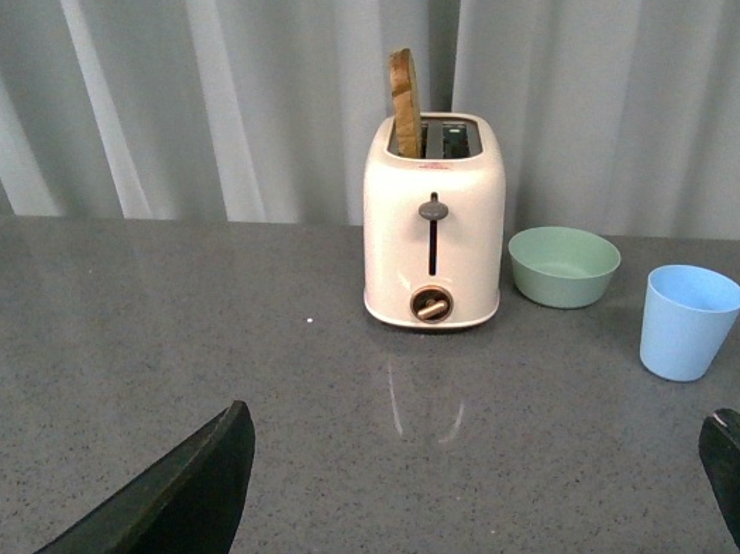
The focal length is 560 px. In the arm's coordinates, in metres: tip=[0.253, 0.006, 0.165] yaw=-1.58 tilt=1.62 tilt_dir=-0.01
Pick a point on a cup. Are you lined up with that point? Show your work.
Cup: at (687, 341)
Where the gripper would land if it went straight down: below the picture
Error right in the picture ≈ 0.220 m
Error up in the picture ≈ 0.326 m
Picture right, in the arm's axes = (cos(yaw), sin(yaw)) = (cos(-1.58), sin(-1.58)) = (-0.009, -1.000)
Picture up, in the arm's axes = (-sin(yaw), cos(yaw)) = (1.000, -0.009)
Move = error right · picture right + error up · picture up = 0.220 · (-0.009, -1.000) + 0.326 · (1.000, -0.009) = (0.324, -0.223) m
Goal = tip + move = (0.253, 0.006) + (0.324, -0.223) = (0.577, -0.217) m
Distance to move = √(0.324² + (-0.223)²) = 0.393 m
Lined up (within 0.02 m)? 0.393 ≥ 0.02, so no
